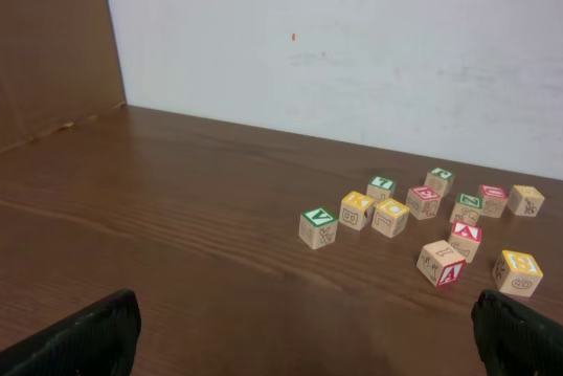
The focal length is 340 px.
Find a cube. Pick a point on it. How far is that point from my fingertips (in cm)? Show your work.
Where the fingertips would meet: pixel (300, 309), depth ≈ 9.5 cm
Cube: pixel (465, 233), depth ≈ 35.9 cm
Ahead = object depth − fingertip depth = 35.9 − 9.5 = 26.4 cm
Right of the fingertips ≈ 17.2 cm
Down from the fingertips ≈ 1.3 cm
Total distance = √(ahead² + right² + down²) = √(26.4² + 17.2² + 1.3²) = 31.5 cm
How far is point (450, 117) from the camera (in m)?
0.560
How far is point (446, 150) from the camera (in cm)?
58.7
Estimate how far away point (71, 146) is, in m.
0.527
